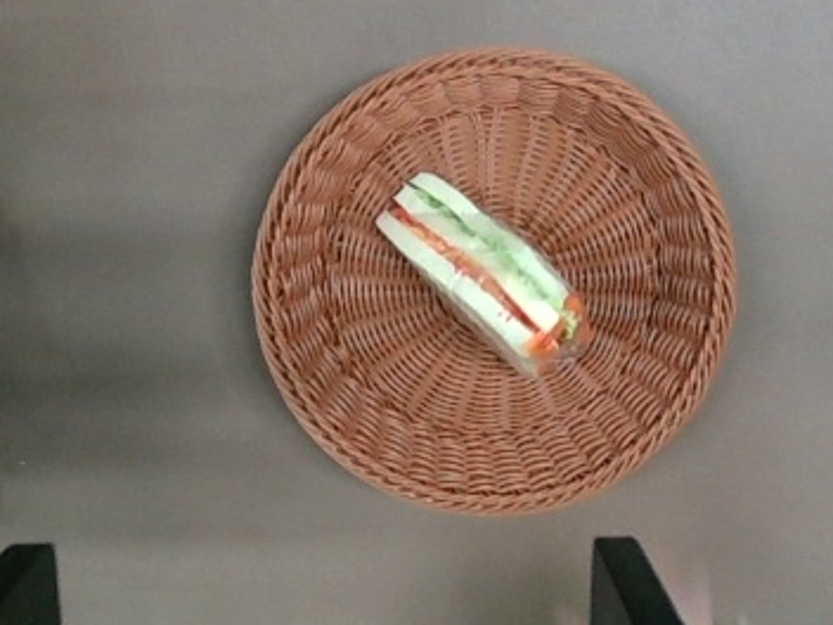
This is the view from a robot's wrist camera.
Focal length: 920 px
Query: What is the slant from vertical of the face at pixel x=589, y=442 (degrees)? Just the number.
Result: 46
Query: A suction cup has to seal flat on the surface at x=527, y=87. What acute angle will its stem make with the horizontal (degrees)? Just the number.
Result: 31
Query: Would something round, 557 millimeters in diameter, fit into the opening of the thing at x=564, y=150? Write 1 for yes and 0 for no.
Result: 0
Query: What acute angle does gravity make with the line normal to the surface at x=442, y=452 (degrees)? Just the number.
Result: 45
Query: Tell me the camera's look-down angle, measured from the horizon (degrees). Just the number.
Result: 73
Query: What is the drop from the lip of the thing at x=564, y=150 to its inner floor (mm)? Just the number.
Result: 43
